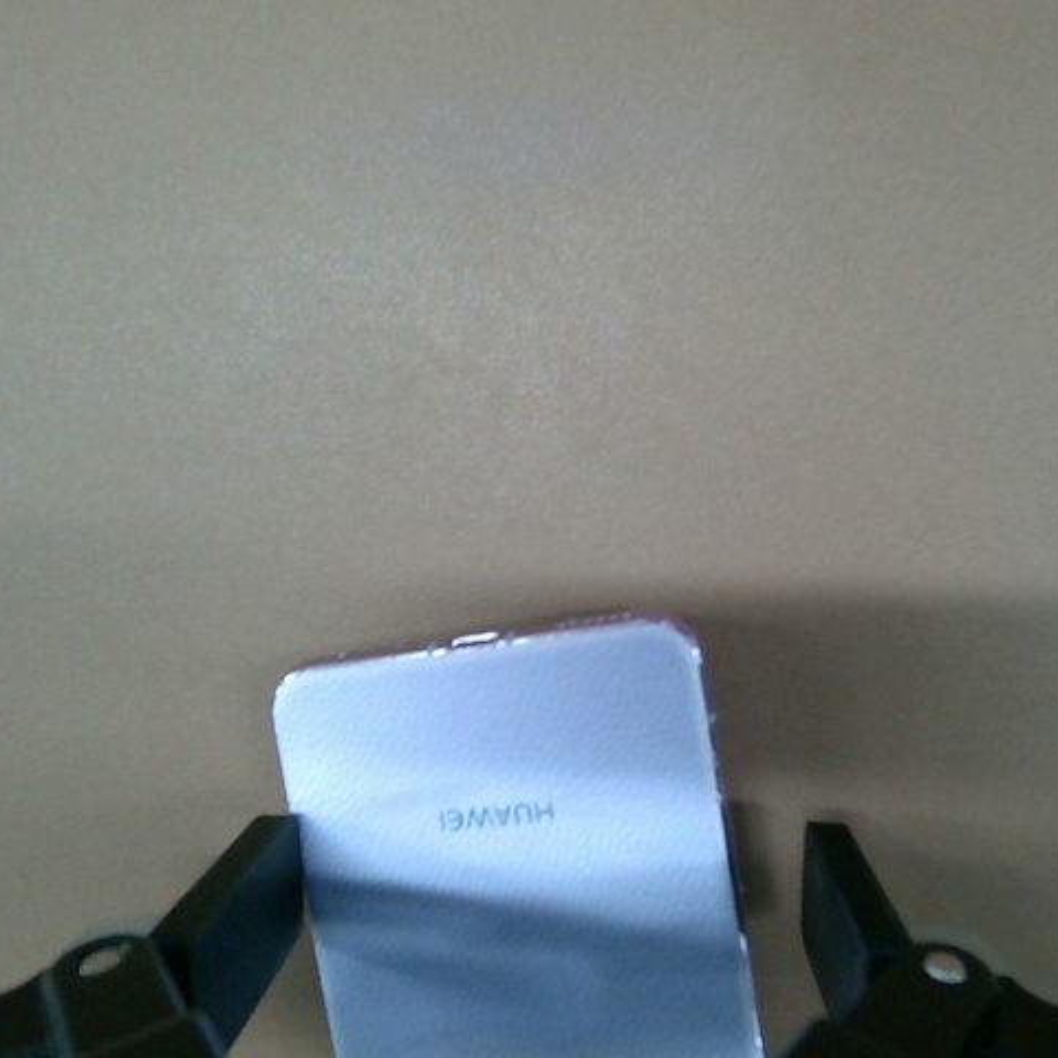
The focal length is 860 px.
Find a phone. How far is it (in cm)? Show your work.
Location: (505, 794)
Edge pixels: (307, 893), (725, 828)
Size in pixels = sqrt((725 - 307)^2 + (893 - 828)^2) = 423 px
Physical size ≈ 7.1 cm
Depth = focal length * physical size / size in pixels = 860 * 7.1 / 423 = 14.4 cm
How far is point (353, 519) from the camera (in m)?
0.159
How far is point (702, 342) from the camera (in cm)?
15.4
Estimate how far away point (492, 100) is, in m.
0.154
